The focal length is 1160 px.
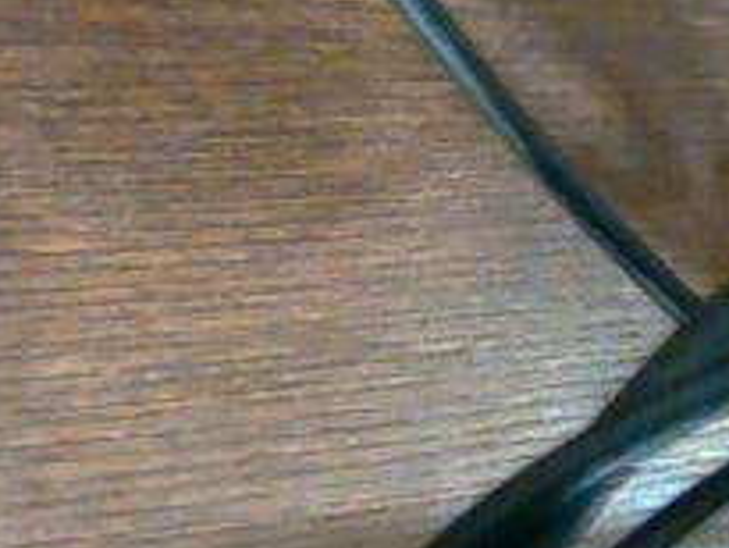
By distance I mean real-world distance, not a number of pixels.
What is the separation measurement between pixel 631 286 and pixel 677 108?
0.02 meters

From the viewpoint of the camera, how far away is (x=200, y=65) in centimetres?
11.6

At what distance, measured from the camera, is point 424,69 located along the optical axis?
0.12 meters

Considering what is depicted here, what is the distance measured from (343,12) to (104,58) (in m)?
0.02

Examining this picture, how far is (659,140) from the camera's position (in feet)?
0.41

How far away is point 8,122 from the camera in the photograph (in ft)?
0.38

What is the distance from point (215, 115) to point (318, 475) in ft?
0.14

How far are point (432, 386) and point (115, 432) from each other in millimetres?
34

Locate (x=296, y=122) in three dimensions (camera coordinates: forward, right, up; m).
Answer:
(0.119, -0.006, 0.015)

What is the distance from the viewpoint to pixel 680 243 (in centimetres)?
12.9

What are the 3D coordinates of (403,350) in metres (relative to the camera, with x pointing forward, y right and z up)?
(0.128, 0.005, -0.008)

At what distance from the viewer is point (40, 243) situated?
119mm

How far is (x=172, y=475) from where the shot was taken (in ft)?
0.42

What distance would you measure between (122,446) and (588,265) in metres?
0.05

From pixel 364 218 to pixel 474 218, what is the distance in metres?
0.01

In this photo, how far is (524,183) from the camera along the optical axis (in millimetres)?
124

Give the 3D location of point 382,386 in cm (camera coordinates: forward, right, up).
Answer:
(12.9, 0.2, -1.2)

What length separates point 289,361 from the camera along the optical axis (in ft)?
0.41
